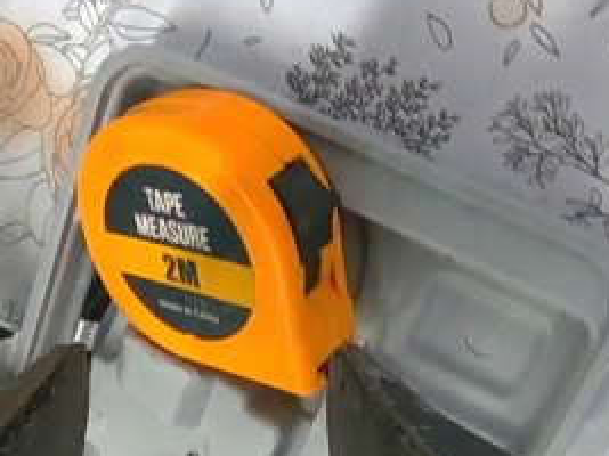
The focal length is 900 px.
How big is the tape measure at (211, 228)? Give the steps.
Actual size: about 6.0 cm
Endpoints: (192, 89), (232, 373)
Size in the image = sqrt((232 - 192)^2 + (373 - 89)^2) = 287 px
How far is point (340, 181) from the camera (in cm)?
17.9
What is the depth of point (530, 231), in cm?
16.4
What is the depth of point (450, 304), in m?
0.189
